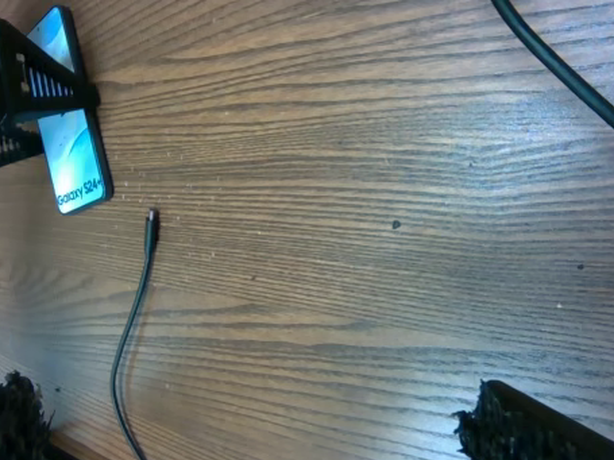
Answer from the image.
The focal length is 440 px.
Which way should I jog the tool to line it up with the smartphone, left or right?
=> Confirmed: left.
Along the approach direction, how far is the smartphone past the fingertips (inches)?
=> 11.0 inches along the approach axis.
